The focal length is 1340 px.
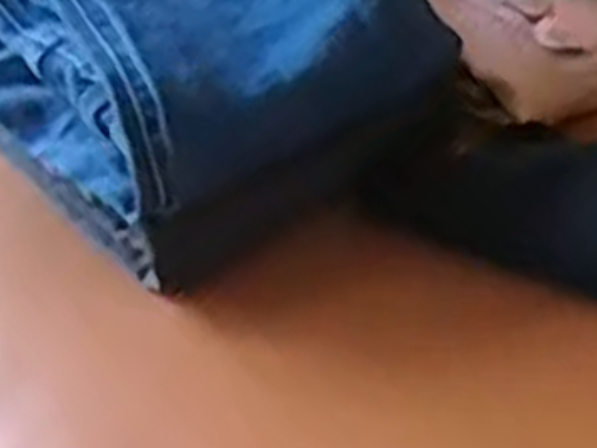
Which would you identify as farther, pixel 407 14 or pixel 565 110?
pixel 565 110

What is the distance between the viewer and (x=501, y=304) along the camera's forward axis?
62.5cm

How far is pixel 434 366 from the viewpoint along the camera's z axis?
59.5cm

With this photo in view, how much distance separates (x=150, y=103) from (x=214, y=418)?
143 millimetres

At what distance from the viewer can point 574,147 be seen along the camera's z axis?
0.649 m

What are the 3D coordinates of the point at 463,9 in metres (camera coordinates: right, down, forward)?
(0.094, -0.122, 0.756)

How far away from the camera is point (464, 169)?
654mm

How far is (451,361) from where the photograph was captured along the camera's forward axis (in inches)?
23.52

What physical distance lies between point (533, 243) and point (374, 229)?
7.8 centimetres

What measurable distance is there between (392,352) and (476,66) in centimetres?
18.6

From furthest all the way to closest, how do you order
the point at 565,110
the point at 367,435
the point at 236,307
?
the point at 565,110
the point at 236,307
the point at 367,435

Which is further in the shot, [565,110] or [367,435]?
[565,110]

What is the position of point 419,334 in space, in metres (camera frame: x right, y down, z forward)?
(0.055, 0.050, 0.609)

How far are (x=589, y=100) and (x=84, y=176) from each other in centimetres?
27.6

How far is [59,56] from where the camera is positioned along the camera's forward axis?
0.658 metres

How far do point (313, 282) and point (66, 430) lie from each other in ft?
0.418

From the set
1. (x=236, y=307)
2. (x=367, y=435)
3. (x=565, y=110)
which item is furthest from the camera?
(x=565, y=110)

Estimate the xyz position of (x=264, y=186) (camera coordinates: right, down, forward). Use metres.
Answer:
(-0.016, -0.018, 0.645)

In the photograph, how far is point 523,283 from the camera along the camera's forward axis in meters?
0.633

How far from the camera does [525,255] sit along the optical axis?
2.096 ft

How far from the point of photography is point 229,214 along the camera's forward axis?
0.642m

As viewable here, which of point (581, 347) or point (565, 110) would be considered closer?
point (581, 347)

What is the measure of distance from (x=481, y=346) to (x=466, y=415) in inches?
1.51
